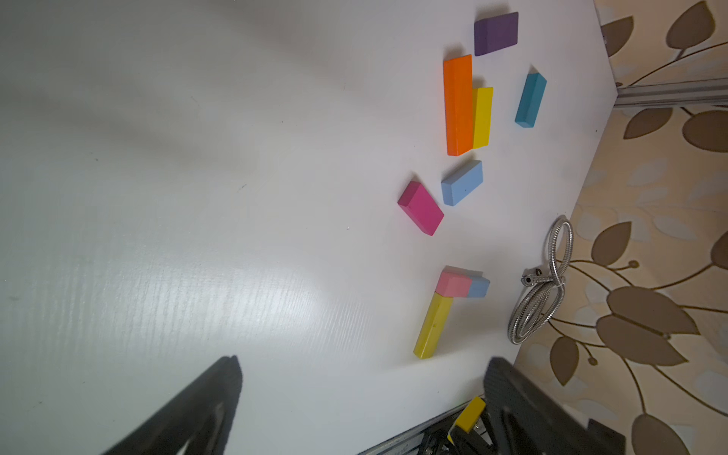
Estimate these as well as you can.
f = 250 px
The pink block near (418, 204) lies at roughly 10 inches from the camera.
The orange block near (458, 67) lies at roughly 10 inches from the camera.
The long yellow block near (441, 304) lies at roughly 14 inches from the camera.
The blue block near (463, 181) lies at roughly 12 inches from the camera.
